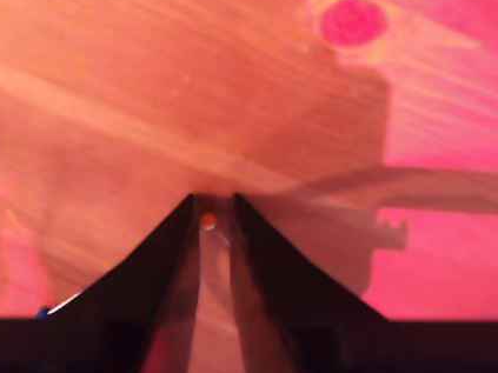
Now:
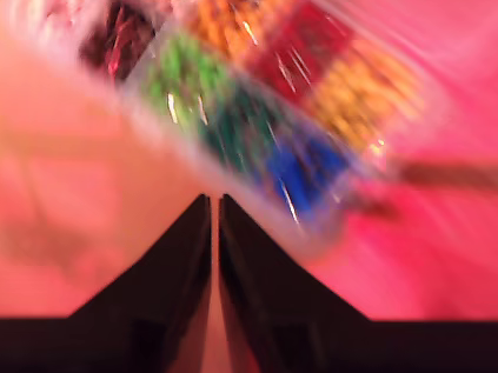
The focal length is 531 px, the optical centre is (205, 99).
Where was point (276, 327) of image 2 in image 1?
on the gripper
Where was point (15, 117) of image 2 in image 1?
out of view
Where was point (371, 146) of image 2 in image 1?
out of view
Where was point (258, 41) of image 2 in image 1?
out of view
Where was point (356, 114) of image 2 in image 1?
out of view
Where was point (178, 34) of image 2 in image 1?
out of view
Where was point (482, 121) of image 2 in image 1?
out of view
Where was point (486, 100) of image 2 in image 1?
out of view
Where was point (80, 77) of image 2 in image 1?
out of view
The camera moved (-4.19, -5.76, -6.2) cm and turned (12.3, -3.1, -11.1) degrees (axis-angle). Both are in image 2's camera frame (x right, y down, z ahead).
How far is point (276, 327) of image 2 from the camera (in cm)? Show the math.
Match in image 1: it moves with the camera, so can't triangulate
Estimated depth ~ 7.2 cm
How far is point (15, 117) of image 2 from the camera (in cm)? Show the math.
Match in image 1: out of view, so can't triangulate
Estimated depth ~ 20.0 cm
